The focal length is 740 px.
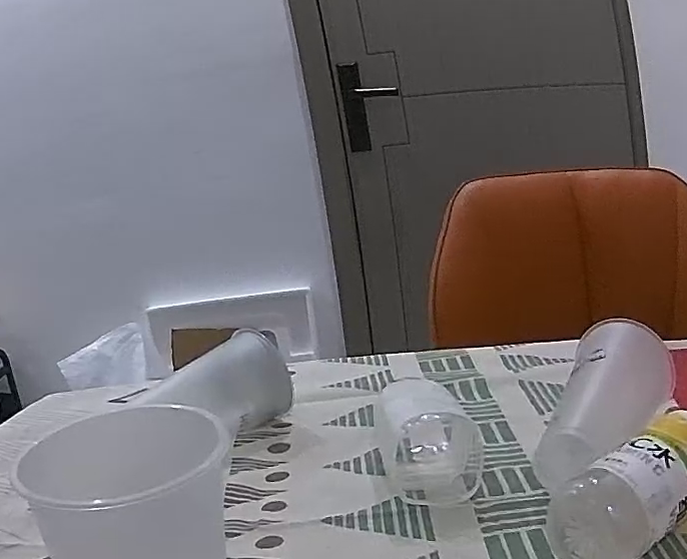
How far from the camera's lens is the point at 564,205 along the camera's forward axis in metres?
1.04

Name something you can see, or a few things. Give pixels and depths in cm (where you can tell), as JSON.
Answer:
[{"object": "toppled bottle", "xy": [638, 493], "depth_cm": 37.6}, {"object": "clear glass", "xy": [433, 443]}]

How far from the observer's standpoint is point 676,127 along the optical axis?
167.5cm

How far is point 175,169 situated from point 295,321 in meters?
0.52

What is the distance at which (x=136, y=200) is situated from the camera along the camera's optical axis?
1.97 metres

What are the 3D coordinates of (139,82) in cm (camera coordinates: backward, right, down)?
(-190.4, -51.7, -53.9)

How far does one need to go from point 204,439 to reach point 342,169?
66.79 inches

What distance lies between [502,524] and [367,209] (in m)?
1.55

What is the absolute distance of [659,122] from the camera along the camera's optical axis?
69.89 inches

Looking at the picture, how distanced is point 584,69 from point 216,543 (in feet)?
6.17

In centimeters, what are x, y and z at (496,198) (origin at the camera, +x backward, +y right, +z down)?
(-102.0, 21.2, -11.5)

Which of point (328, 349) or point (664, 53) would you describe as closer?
point (664, 53)

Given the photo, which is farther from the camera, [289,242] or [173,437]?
[289,242]

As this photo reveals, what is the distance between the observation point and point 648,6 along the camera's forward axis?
5.525 ft

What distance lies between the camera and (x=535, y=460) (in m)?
0.49

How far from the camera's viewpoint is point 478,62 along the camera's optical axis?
74.13 inches

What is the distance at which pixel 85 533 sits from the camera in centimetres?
23.7

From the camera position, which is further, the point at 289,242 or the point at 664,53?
the point at 289,242
